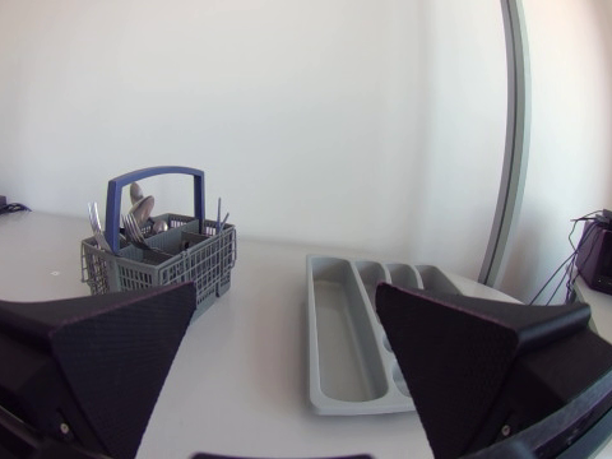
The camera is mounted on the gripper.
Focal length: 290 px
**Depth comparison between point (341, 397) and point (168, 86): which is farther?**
point (168, 86)

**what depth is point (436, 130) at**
77.1 centimeters

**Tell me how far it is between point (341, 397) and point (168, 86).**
83.8 centimeters

